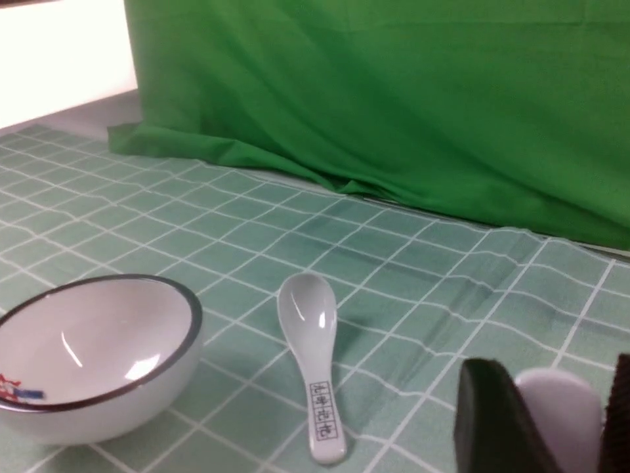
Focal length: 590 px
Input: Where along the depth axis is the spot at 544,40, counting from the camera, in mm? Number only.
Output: 427
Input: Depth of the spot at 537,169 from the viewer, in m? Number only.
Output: 0.461
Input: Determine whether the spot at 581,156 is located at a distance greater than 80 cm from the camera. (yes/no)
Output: no
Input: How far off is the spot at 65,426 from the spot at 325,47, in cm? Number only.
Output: 39.4
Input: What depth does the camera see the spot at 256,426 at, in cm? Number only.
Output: 31.5
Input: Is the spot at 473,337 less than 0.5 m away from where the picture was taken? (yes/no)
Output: yes
